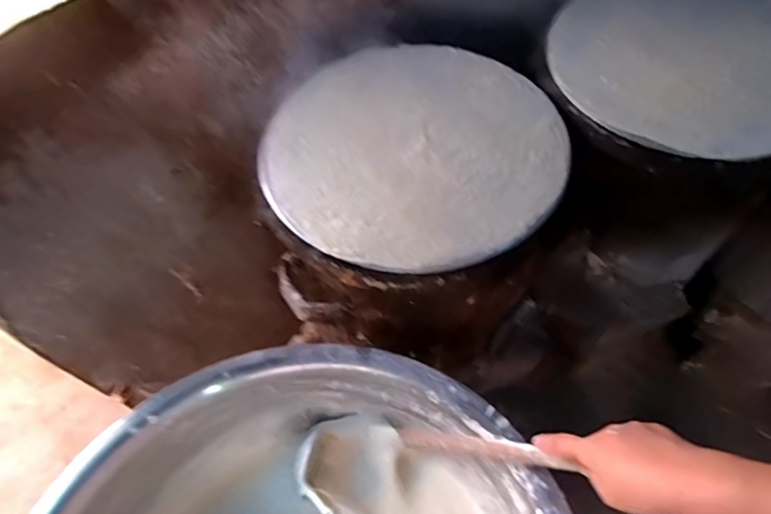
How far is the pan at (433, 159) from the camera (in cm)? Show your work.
Edge pixels: (258, 159), (571, 159)
Physical size ≈ 38.3 cm
Apparent size = 571 - 258 = 313 px
Focal length ≈ 520 px
Depth = focal length × physical size / apparent size = 520 × 38.3 / 313 = 63.6 cm
